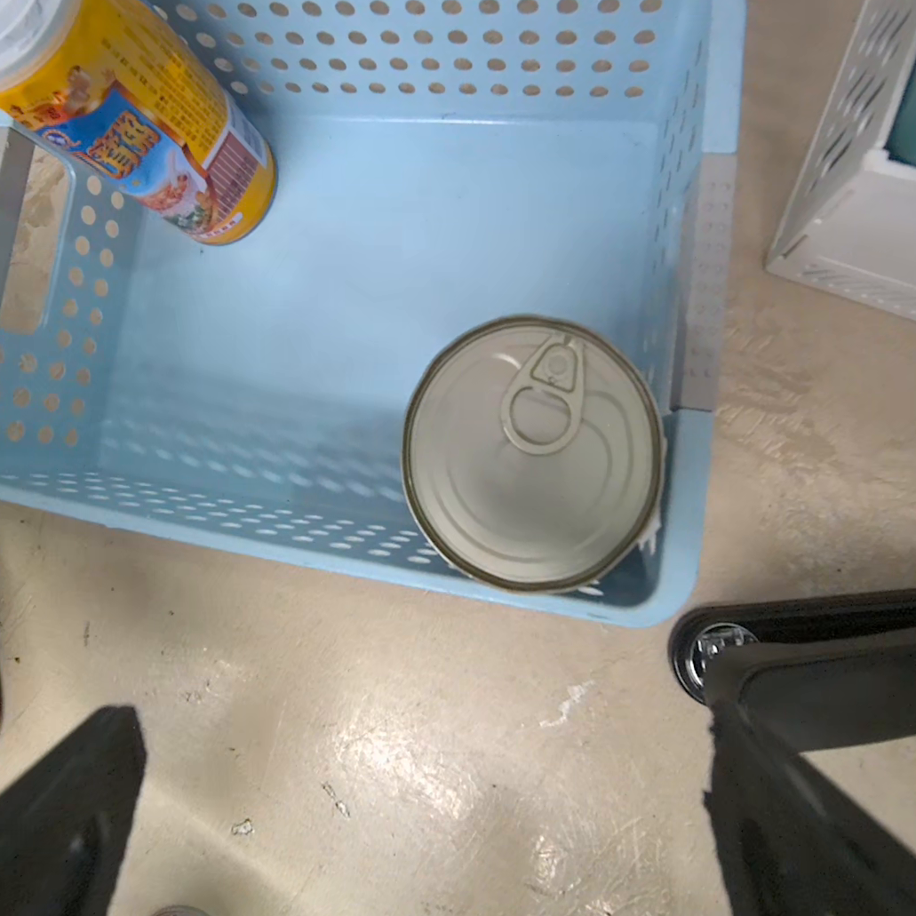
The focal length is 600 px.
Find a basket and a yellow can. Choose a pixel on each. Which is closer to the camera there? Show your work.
Basket: at (498, 115), depth ≈ 29.9 cm
Yellow can: at (19, 11), depth ≈ 18.4 cm
Depths: 18.4 < 29.9
Closer: yellow can
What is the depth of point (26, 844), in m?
0.070
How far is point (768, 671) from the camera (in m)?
0.197
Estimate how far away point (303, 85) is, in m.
0.302
